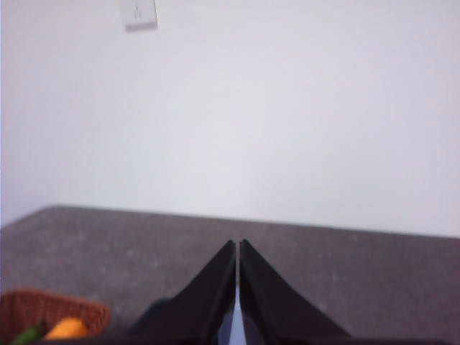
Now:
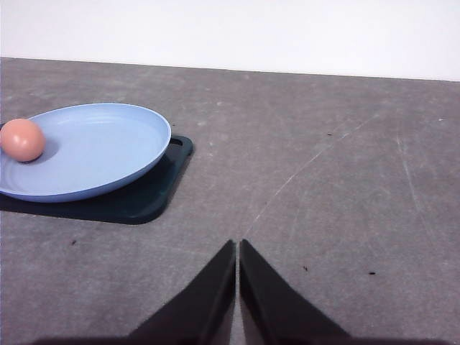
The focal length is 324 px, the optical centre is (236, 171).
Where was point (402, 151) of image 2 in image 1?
out of view
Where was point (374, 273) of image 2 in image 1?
out of view
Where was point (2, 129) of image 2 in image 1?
hidden
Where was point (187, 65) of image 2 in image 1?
[296, 221]
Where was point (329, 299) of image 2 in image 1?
out of view
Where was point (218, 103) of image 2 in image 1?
[334, 276]
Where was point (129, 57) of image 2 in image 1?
[245, 213]
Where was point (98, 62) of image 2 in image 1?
[219, 217]
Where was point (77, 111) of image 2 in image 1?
hidden
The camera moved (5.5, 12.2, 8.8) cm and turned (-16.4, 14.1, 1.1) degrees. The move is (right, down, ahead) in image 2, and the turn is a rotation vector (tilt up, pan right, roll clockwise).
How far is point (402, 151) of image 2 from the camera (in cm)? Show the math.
Match in image 1: out of view, so can't triangulate
Depth ≈ 43.4 cm
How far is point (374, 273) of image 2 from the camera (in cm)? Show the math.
Match in image 1: out of view, so can't triangulate
Depth ≈ 26.6 cm
